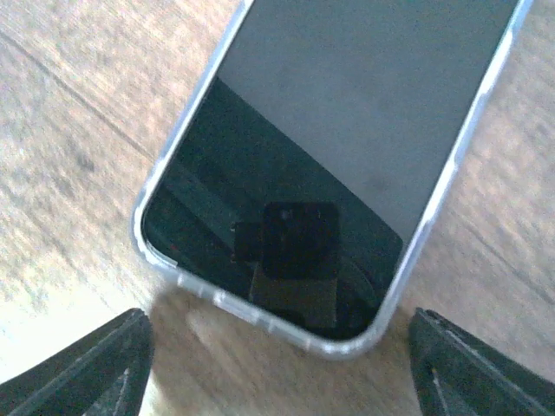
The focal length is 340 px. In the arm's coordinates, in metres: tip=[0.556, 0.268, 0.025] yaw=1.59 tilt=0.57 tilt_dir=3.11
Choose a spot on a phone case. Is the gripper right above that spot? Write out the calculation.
Phone case: at (334, 350)
Spot straight below the gripper: (281, 330)
Gap right in the image ≈ 0.015 m
Gap up in the image ≈ -0.005 m
Image right, in the arm's axes = (cos(yaw), sin(yaw)) = (cos(1.59), sin(1.59)) = (-0.019, 1.000)
Image up, in the arm's axes = (-sin(yaw), cos(yaw)) = (-1.000, -0.019)
Move = gap right × image right + gap up × image up = 0.015 × (-0.019, 1.000) + (-0.005) × (-1.000, -0.019) = (0.005, 0.015) m
New position = tip + move = (0.556, 0.268) + (0.005, 0.015) = (0.561, 0.283) m
Length of the move = √(0.005² + 0.015²) = 0.016 m
Lined up (within 0.02 m)? 0.016 < 0.02, so yes
